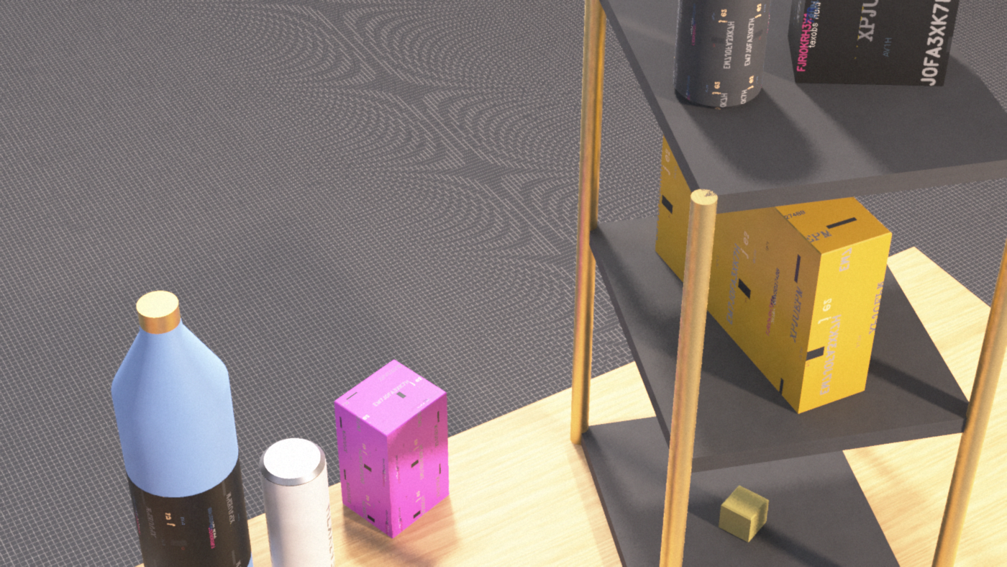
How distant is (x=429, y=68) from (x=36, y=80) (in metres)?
0.822

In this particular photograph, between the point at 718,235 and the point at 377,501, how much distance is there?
15.54 inches

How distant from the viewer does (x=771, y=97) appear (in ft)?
3.927

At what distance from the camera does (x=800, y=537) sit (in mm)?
1512

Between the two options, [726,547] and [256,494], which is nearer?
[726,547]

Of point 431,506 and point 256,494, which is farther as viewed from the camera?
point 256,494

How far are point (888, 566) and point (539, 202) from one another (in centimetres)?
194.8

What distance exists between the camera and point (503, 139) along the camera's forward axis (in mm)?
3539

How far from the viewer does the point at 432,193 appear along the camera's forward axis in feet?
11.151

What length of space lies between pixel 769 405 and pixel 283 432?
1.692 m

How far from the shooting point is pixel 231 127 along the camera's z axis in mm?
3572

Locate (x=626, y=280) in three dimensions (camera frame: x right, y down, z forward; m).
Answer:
(0.098, -0.003, 1.413)

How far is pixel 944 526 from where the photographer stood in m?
1.360

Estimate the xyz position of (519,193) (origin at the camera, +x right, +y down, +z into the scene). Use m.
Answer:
(0.031, -0.173, 3.401)

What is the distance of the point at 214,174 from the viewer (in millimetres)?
3447

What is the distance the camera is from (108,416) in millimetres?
2921
